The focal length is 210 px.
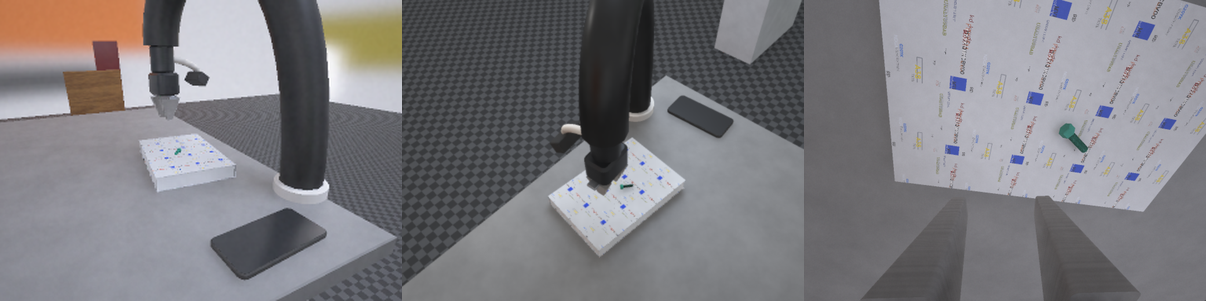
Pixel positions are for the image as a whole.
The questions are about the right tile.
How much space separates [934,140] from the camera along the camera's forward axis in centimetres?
15.6

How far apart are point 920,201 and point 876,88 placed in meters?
0.121

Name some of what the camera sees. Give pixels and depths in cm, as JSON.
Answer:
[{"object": "book", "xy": [1038, 79], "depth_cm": 13.5}, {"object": "bolt", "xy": [1069, 134], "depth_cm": 14.7}]

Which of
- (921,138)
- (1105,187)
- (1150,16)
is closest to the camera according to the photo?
(1150,16)

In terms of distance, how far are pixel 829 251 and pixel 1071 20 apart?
355mm

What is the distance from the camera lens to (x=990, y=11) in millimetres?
115

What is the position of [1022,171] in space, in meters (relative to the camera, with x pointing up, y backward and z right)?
(-0.017, -0.175, 0.014)

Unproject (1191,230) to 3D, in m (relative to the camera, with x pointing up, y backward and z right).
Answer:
(-0.101, -0.272, 0.236)

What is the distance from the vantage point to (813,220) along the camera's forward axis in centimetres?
23.5

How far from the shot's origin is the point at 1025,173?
176 millimetres

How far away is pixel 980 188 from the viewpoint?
18.3 cm

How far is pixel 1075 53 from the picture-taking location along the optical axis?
128 millimetres

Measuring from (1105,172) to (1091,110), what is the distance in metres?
0.060

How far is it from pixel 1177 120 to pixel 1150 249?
22.1 centimetres

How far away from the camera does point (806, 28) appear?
0.139m

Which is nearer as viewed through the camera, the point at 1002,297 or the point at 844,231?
the point at 844,231

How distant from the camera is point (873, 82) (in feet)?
0.521

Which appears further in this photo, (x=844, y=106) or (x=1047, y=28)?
(x=844, y=106)
